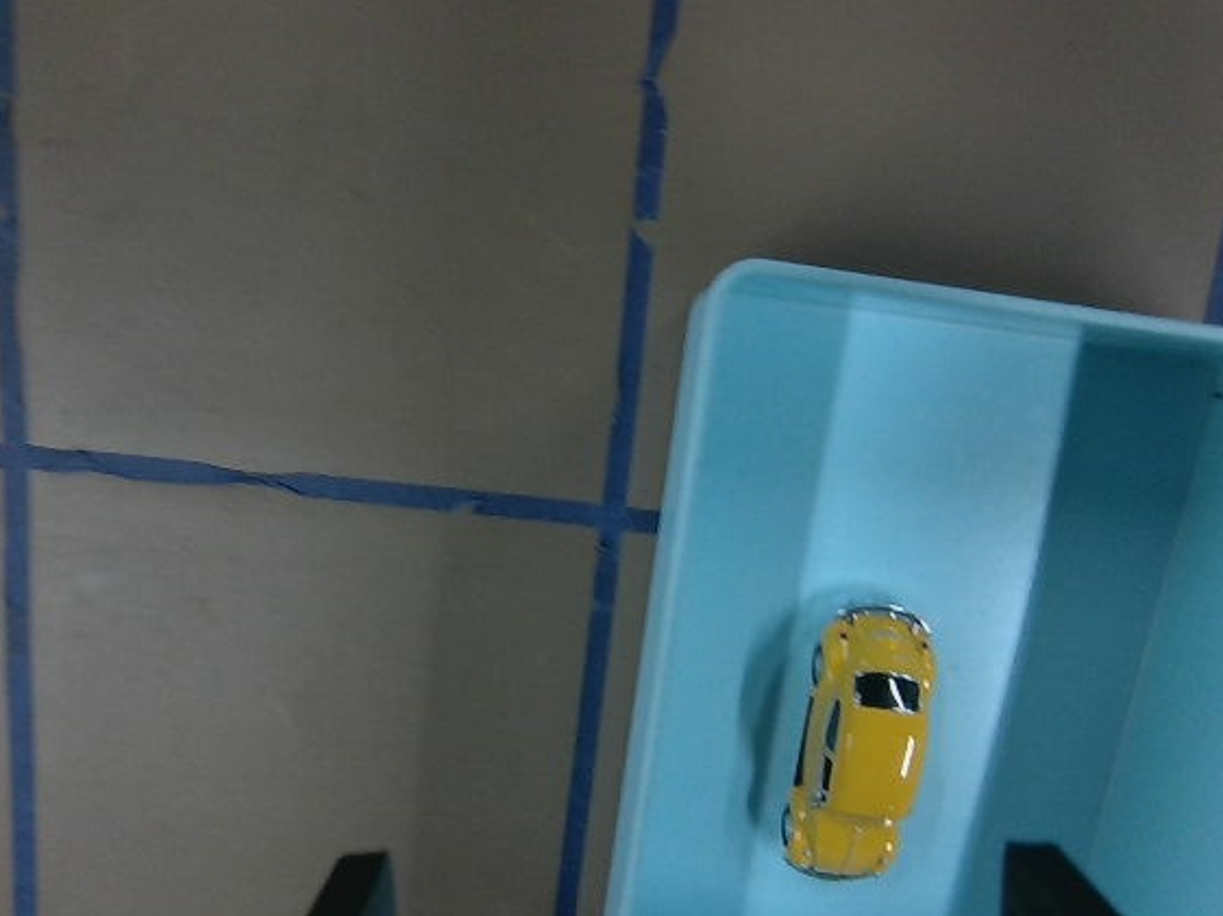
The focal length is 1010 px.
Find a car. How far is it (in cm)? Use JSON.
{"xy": [860, 762], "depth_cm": 39.9}
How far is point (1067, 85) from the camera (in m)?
0.39
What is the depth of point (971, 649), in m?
0.44
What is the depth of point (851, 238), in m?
0.40
